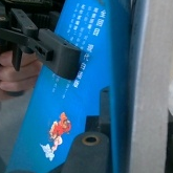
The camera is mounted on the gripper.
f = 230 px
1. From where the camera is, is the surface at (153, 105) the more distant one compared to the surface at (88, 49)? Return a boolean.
False
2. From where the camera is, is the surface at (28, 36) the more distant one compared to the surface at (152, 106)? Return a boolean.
True
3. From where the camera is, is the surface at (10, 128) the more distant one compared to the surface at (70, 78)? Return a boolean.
True
